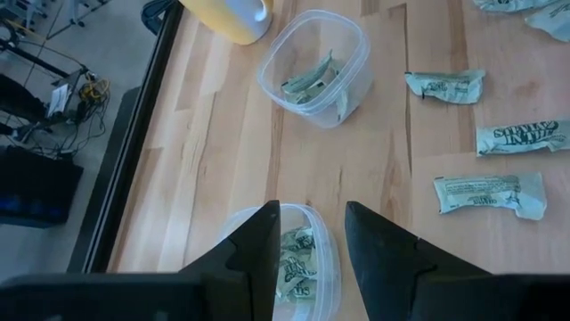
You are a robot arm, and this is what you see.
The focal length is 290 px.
In the camera's view, would moving the gripper a little to the right bring it sideways nearer to the green-and-white packet at <513, 192>?
A. yes B. no
Answer: A
Suppose a haze effect is added that grows stronger toward the bottom of the picture; which of the pale green-and-white paper wrapper at <525, 137> or the green-and-white packet at <513, 192> looks hazier?
A. the green-and-white packet B. the pale green-and-white paper wrapper
Answer: A
Say the pale green-and-white paper wrapper at <525, 137> is blown rightward. Does it drift toward the edge or the middle of the image?
A. the middle B. the edge
Answer: B
